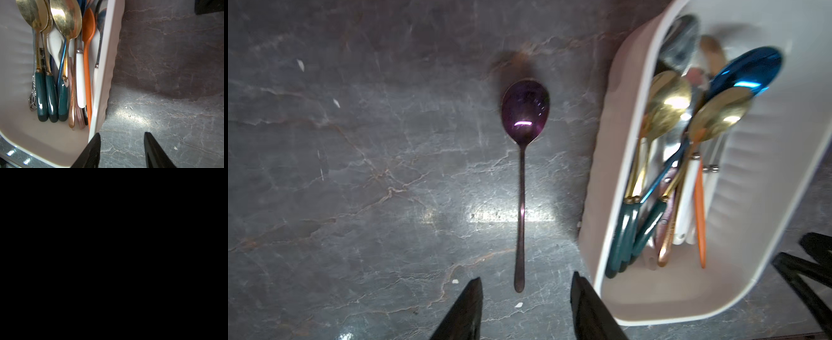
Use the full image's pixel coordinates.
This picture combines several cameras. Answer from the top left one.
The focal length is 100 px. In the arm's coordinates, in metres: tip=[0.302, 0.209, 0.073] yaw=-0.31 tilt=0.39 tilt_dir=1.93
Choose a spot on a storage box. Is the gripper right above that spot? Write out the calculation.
Storage box: at (9, 59)
Where the gripper would land: (132, 111)
Gap right in the image ≈ -0.189 m
Gap up in the image ≈ 0.077 m
Image right, in the arm's axes = (cos(yaw), sin(yaw)) = (cos(-0.31), sin(-0.31)) = (0.952, -0.305)
Image up, in the arm's axes = (-sin(yaw), cos(yaw)) = (0.305, 0.952)
Move = gap right × image right + gap up × image up = -0.189 × (0.952, -0.305) + 0.077 × (0.305, 0.952) = (-0.156, 0.131) m
Target = tip + move = (0.302, 0.209) + (-0.156, 0.131) = (0.146, 0.340) m
Length of the move = √((-0.156)² + 0.131²) = 0.204 m
Lined up (within 0.02 m)? 0.204 ≥ 0.02, so no
